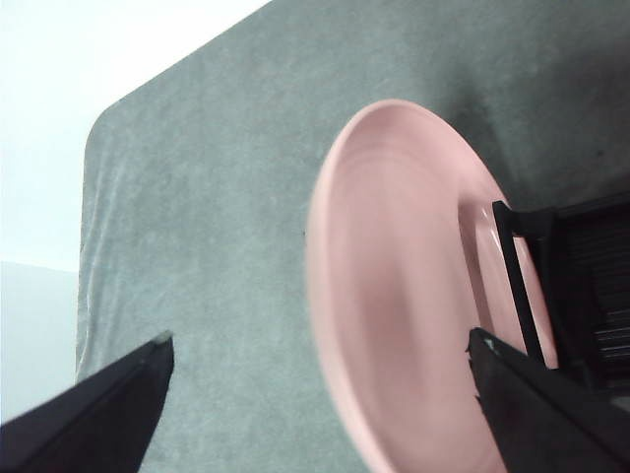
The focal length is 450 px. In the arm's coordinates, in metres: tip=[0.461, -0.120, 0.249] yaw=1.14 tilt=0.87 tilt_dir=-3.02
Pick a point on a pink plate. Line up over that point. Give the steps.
Pink plate: pixel (412, 316)
Spot straight below the gripper: (461, 369)
Offset right in the picture ≈ -0.014 m
Offset up in the picture ≈ 0.024 m
Picture right, in the arm's axes = (cos(yaw), sin(yaw)) = (cos(1.14), sin(1.14)) = (0.418, 0.909)
Picture up, in the arm's axes = (-sin(yaw), cos(yaw)) = (-0.909, 0.418)
Move = offset right · picture right + offset up · picture up = -0.014 · (0.418, 0.909) + 0.024 · (-0.909, 0.418) = (-0.028, -0.003) m
Goal = tip + move = (0.461, -0.120) + (-0.028, -0.003) = (0.433, -0.123) m
Distance to move = √((-0.028)² + (-0.003)²) = 0.028 m
Lined up before moving (within 0.02 m)? 0.028 ≥ 0.02, so no
